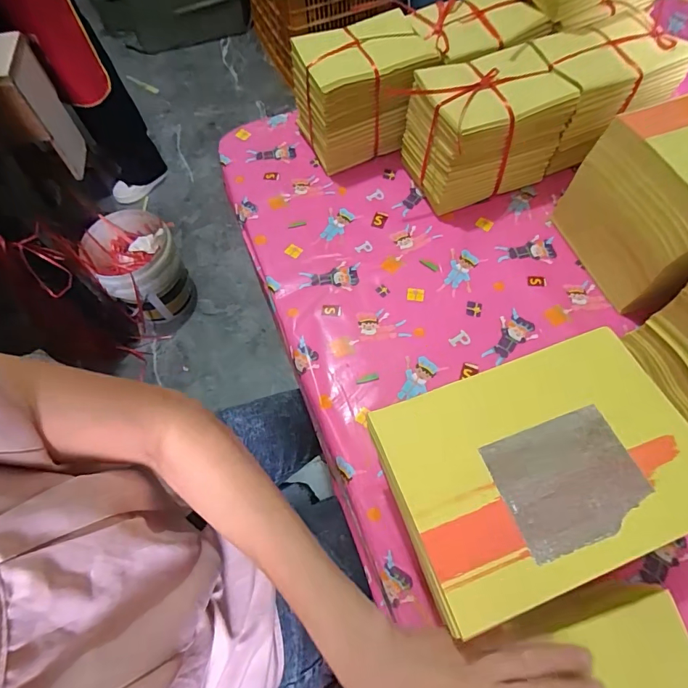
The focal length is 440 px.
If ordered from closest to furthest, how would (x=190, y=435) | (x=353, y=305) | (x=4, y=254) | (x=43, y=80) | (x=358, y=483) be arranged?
1. (x=190, y=435)
2. (x=358, y=483)
3. (x=353, y=305)
4. (x=4, y=254)
5. (x=43, y=80)

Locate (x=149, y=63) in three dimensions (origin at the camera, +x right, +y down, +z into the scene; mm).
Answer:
(-979, -1409, 2188)

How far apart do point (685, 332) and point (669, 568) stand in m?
0.218

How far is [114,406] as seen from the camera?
299 mm

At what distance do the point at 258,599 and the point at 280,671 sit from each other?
0.265 feet

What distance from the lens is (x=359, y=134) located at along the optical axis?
59.3 centimetres

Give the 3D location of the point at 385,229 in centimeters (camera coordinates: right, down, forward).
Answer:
(5.5, -15.4, 58.7)

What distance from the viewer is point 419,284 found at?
54.5 centimetres

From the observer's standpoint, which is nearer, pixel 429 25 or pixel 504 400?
pixel 504 400

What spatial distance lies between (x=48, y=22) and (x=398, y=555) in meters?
1.725

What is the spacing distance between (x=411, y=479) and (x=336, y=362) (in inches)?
8.21

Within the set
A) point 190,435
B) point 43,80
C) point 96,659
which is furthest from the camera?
point 43,80

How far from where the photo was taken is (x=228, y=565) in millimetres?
453

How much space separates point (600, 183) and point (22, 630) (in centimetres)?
59.1

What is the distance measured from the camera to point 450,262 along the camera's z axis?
559 mm

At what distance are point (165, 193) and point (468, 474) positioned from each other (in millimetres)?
1732

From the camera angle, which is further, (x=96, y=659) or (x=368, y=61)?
(x=368, y=61)

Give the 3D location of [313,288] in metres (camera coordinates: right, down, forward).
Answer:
(-0.038, -0.070, 0.549)

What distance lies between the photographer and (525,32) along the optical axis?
21.92 inches

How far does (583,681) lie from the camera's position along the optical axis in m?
0.299

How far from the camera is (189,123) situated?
185.3 cm

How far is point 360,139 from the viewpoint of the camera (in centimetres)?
60.0

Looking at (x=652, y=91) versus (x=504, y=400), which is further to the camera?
(x=652, y=91)
